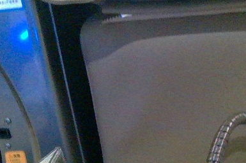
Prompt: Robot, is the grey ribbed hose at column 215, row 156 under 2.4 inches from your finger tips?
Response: no

